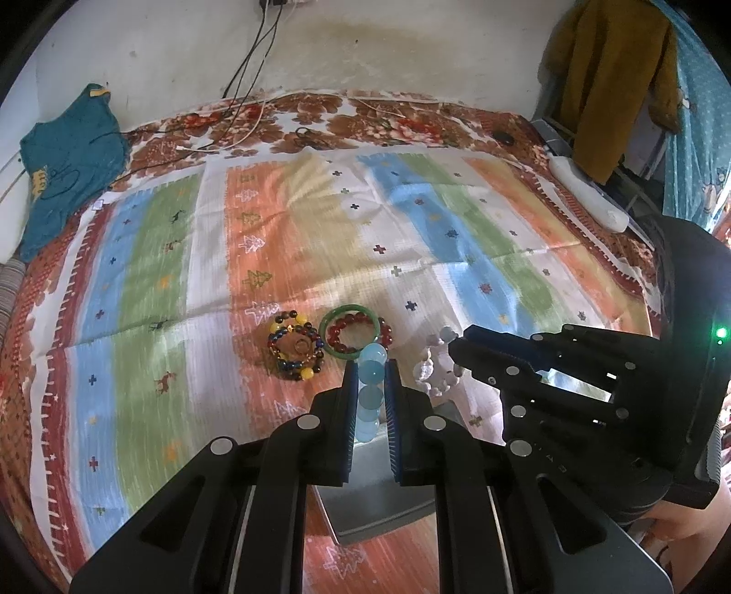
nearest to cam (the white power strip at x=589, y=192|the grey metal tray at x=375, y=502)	the grey metal tray
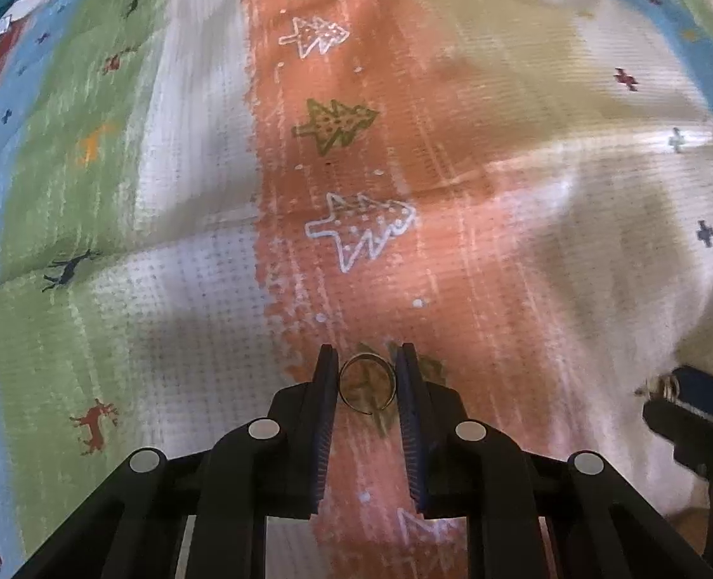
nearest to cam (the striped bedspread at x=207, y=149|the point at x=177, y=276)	the point at x=177, y=276
